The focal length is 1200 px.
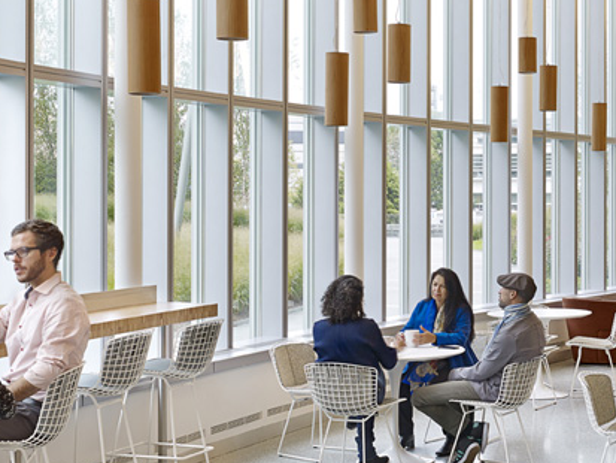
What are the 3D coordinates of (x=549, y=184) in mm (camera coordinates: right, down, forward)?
(2691, -522, 13127)

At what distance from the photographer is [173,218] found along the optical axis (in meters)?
8.22

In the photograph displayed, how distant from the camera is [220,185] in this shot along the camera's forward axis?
28.8 ft

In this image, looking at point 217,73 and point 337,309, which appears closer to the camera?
point 337,309

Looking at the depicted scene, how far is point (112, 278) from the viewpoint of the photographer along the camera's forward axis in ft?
25.7

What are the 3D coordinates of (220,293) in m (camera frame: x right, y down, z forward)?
(-0.63, 0.45, 8.84)

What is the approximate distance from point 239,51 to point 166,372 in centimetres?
282

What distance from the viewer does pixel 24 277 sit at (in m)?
5.55

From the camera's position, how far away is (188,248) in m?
8.60

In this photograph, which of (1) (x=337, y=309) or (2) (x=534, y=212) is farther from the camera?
(2) (x=534, y=212)

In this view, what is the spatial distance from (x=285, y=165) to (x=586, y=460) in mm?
3299

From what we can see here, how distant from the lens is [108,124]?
25.3ft

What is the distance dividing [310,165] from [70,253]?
2.71m

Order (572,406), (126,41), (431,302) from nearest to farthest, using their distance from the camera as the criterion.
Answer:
(126,41), (431,302), (572,406)

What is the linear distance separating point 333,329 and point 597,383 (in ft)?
5.47

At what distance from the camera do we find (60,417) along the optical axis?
17.2ft

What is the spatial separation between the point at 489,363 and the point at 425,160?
14.2 feet

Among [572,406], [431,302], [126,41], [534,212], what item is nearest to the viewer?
[126,41]

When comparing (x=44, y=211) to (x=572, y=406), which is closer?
(x=44, y=211)

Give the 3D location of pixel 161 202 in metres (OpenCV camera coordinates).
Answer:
(-0.96, -0.20, 8.12)

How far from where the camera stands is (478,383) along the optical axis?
713 centimetres

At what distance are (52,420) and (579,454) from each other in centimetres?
391

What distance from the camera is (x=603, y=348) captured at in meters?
11.6
